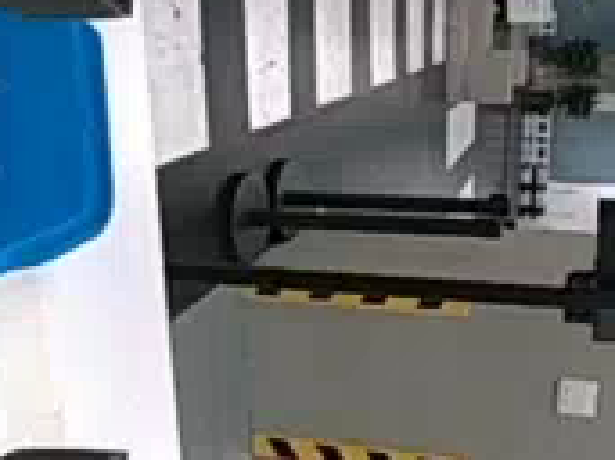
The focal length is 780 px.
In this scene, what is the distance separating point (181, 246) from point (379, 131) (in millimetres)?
2383

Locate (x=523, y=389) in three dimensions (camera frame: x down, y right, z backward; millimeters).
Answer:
(535, 721, -2521)

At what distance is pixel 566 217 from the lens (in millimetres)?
12543

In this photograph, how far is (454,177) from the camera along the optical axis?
7.345 metres

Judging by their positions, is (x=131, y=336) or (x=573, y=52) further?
(x=573, y=52)

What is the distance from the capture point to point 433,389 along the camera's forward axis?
2.627 m

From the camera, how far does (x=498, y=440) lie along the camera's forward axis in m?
2.594

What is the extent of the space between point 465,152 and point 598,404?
572.4 centimetres

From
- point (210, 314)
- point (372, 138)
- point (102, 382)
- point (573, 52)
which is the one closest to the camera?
point (102, 382)

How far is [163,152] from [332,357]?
956mm

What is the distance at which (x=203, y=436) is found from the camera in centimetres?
257.6

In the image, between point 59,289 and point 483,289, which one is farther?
point 483,289

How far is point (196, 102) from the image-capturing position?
7.842 feet

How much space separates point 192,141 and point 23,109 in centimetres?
193.8

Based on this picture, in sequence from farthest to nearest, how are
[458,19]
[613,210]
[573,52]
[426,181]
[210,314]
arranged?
[573,52] > [458,19] > [426,181] > [210,314] > [613,210]

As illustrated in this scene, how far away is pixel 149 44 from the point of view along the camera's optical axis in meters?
2.123

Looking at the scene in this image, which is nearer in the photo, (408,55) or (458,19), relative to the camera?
(408,55)

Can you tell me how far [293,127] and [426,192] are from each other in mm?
2964

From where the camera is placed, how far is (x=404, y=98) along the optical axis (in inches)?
200.94

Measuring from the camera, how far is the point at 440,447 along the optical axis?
2.669 meters

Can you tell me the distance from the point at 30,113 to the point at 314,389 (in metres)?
2.400

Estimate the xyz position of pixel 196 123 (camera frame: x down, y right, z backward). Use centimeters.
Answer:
(-31.8, -32.4, -240.0)

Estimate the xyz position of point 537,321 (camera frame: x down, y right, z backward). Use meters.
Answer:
(0.298, 0.748, -2.450)
